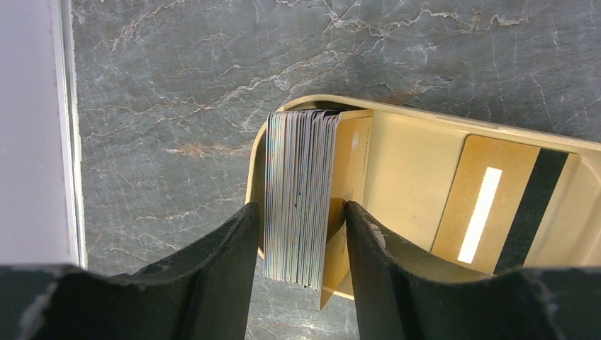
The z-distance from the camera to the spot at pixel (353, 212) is 13 cm.
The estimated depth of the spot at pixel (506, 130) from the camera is 15 cm.
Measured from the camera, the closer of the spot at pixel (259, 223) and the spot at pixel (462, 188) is the spot at pixel (259, 223).
